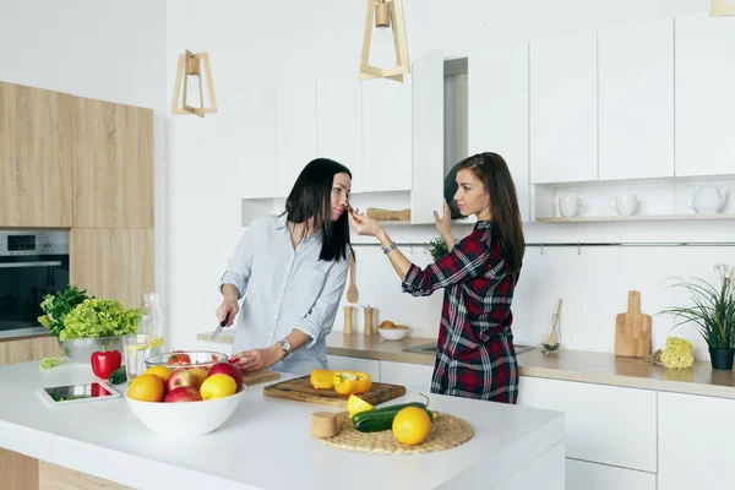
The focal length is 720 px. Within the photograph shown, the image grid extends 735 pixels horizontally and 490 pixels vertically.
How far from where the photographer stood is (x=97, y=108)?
4391 millimetres

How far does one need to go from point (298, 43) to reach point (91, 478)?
10.1 feet

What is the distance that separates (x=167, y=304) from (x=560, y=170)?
3037mm

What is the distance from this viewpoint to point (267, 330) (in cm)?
270

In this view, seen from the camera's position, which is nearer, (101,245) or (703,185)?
(703,185)

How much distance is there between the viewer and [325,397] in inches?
75.0

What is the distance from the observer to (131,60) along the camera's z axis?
15.9 feet

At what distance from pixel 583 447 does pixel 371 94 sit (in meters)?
1.97

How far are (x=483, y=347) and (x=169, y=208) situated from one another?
3005mm

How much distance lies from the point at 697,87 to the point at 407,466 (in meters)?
2.18

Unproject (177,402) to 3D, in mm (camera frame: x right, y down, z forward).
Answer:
(-403, 333, 1524)

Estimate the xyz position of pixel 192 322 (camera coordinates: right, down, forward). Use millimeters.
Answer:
(-1191, 531, 4922)

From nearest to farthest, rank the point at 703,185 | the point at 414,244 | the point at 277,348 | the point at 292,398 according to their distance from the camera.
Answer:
1. the point at 292,398
2. the point at 277,348
3. the point at 703,185
4. the point at 414,244

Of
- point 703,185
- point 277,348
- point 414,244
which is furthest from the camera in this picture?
point 414,244

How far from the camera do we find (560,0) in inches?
136

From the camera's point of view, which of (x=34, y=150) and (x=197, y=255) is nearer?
(x=34, y=150)

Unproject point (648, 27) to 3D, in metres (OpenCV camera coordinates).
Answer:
(1.14, -0.88, 2.93)

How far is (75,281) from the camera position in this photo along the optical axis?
14.1 feet

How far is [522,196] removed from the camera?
326 centimetres

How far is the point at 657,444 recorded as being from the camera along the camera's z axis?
2648 mm

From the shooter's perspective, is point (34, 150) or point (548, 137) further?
point (34, 150)

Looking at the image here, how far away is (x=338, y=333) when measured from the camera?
4066mm

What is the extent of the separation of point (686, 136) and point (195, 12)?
3.40 m
